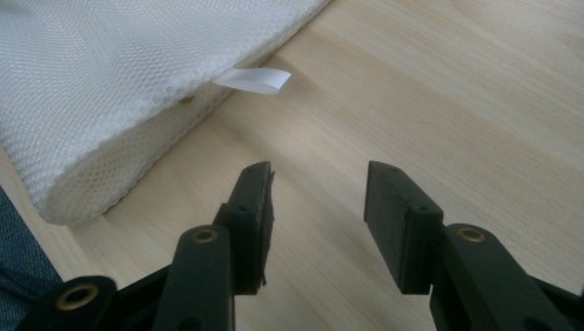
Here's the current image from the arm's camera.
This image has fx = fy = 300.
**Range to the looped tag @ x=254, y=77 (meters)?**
0.169 meters

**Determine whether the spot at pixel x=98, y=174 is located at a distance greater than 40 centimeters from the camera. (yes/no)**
no

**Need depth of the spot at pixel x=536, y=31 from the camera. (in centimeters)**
16.9 centimeters

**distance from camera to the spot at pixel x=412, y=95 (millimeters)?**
168 millimeters

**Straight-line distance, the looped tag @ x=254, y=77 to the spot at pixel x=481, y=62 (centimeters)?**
12.9 centimeters

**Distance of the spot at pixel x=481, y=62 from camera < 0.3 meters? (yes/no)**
yes

